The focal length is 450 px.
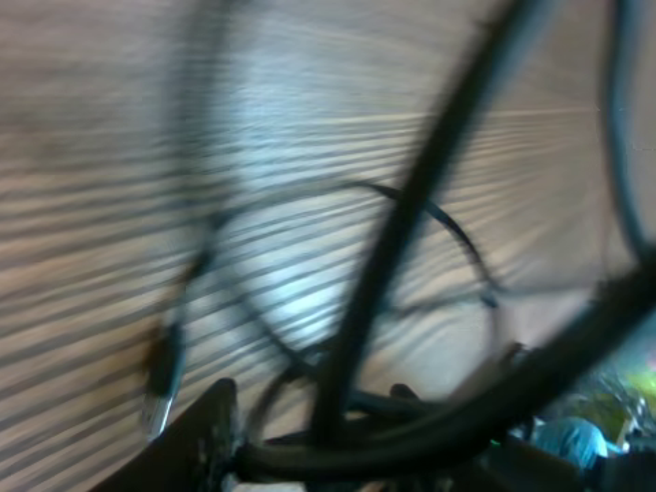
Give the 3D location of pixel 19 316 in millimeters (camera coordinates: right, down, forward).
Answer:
(-81, 19, 114)

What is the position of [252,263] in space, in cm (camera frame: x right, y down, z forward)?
(-2.9, 0.7, 17.0)

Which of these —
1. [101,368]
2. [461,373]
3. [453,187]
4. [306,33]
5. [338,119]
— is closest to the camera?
[101,368]

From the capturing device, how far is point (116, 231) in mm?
129

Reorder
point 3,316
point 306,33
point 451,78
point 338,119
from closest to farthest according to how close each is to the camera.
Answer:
point 3,316 → point 306,33 → point 338,119 → point 451,78

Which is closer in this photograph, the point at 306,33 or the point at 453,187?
the point at 306,33

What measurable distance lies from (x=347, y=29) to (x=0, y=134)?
0.443 feet

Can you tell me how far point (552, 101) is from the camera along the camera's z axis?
388mm

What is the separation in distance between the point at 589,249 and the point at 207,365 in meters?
0.602

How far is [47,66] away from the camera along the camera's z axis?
109 mm

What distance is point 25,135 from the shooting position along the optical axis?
0.354ft

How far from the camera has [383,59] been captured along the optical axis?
0.677 ft

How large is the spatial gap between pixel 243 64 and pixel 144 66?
36 millimetres

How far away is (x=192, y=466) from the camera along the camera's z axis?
0.062m

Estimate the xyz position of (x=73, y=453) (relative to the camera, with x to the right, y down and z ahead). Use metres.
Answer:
(-0.077, 0.063, 0.131)

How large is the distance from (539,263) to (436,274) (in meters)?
0.213

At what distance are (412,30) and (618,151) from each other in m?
0.546

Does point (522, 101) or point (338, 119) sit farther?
point (522, 101)

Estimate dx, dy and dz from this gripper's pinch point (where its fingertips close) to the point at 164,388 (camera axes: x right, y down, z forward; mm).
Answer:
(-53, 15, 55)

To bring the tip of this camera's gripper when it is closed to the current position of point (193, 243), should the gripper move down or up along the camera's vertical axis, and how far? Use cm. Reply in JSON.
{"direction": "up", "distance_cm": 3.5}

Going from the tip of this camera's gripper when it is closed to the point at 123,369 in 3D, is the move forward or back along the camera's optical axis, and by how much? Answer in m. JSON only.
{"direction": "forward", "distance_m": 0.043}

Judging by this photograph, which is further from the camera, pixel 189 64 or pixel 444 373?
pixel 444 373

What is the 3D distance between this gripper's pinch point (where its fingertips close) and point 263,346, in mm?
91

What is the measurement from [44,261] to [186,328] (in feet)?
0.170

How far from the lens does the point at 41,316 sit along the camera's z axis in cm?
11.8

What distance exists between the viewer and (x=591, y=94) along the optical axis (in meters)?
0.472

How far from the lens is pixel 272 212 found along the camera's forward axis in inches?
6.82
